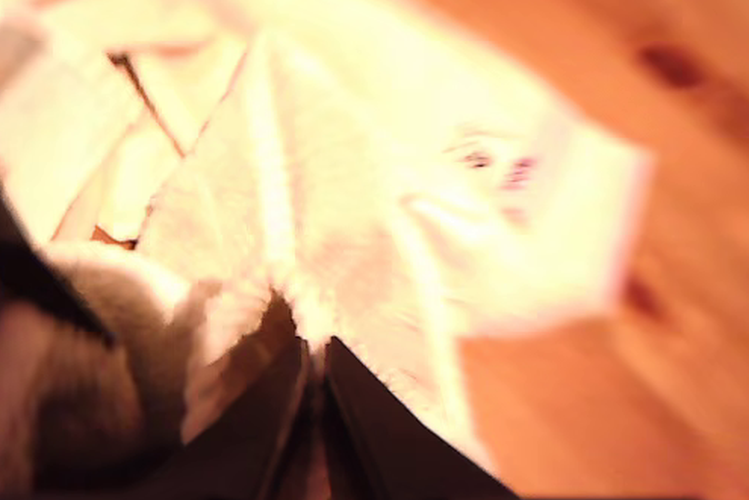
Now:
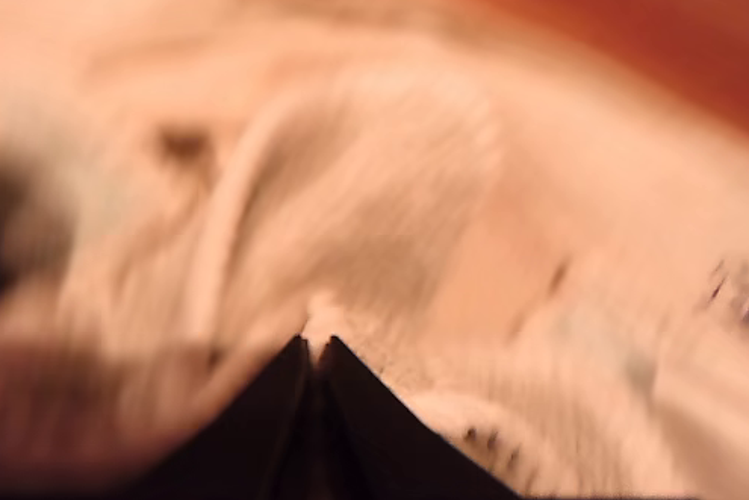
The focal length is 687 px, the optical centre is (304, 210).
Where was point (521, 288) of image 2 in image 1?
out of view
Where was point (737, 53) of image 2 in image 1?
out of view
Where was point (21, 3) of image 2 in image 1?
out of view
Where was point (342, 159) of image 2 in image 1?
out of view
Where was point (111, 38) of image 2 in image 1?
out of view
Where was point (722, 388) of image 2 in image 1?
out of view
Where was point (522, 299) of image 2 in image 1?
out of view
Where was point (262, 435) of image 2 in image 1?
on the gripper
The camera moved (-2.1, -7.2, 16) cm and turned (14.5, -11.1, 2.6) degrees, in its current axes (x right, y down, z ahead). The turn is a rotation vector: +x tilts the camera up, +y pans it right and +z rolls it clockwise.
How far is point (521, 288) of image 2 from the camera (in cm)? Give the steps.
Same point in image 1: out of view, so can't triangulate
Depth ~ 19.3 cm
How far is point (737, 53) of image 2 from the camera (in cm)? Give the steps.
Same point in image 1: out of view, so can't triangulate
Depth ~ 25.9 cm
